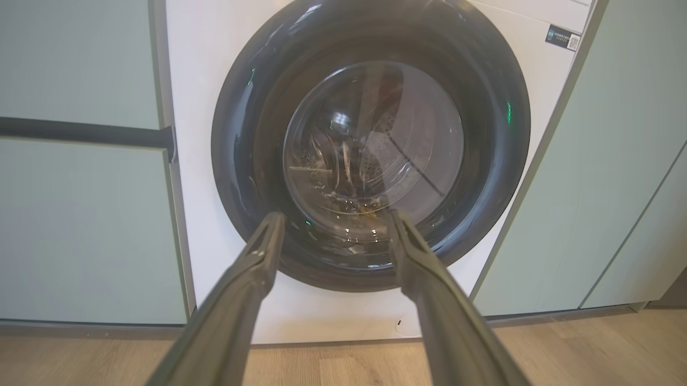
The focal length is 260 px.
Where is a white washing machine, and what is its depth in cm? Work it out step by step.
Location: (375, 111)
Edge pixels: (180, 171), (524, 171)
Apparent size = 524 − 180 = 344 px
Real size ≈ 54.3 cm
Distance = focal length × real size ÷ apparent size = 260 × 54.3 ÷ 344 = 41.0 cm
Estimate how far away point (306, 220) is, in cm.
45.3
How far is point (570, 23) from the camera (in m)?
0.39
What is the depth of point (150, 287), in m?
0.48
